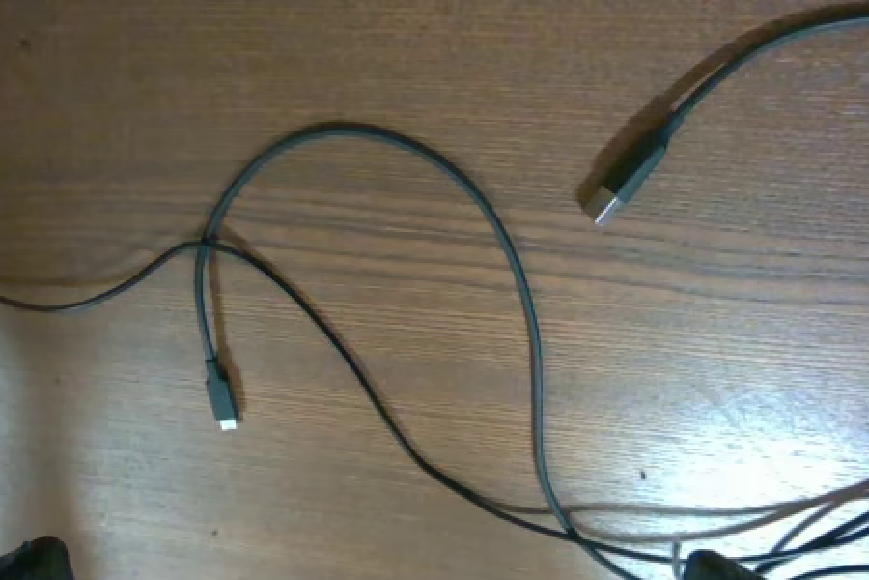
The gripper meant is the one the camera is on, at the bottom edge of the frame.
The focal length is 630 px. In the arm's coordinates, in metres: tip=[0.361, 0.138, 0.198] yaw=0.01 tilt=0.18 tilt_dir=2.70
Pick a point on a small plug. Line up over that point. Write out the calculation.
Small plug: pixel (221, 395)
Spot straight below the gripper: (456, 271)
Offset right in the image ≈ -0.118 m
Offset up in the image ≈ -0.071 m
Image right, in the arm's axes = (cos(yaw), sin(yaw)) = (cos(0.01), sin(0.01)) = (1.000, 0.010)
Image up, in the arm's axes = (-sin(yaw), cos(yaw)) = (-0.010, 1.000)
Move = offset right × image right + offset up × image up = -0.118 × (1.000, 0.010) + (-0.071) × (-0.010, 1.000) = (-0.117, -0.072) m
New position = tip + move = (0.361, 0.138) + (-0.117, -0.072) = (0.244, 0.066) m
Distance to move = √((-0.117)² + (-0.072)²) = 0.137 m
Lined up to begin with (within 0.02 m)? 0.137 ≥ 0.02, so no
